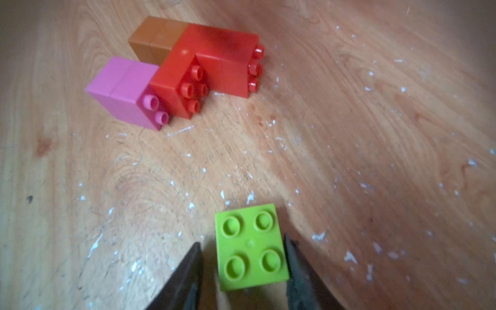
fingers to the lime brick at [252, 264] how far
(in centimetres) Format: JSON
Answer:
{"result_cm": 1.3}
